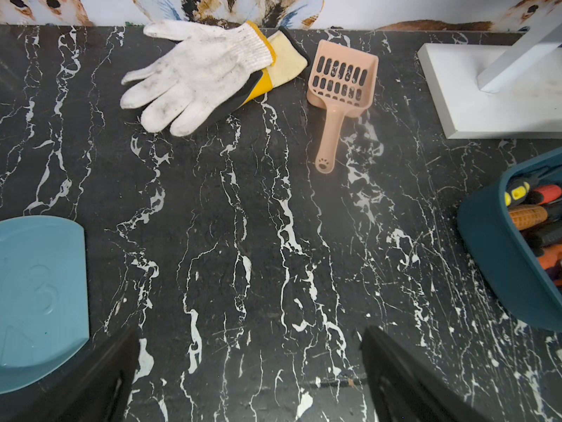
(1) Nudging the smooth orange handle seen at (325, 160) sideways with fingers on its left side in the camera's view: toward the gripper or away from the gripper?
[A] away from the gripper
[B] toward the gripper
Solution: [A]
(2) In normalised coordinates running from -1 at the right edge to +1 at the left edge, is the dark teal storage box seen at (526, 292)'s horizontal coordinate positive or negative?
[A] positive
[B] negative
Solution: [B]
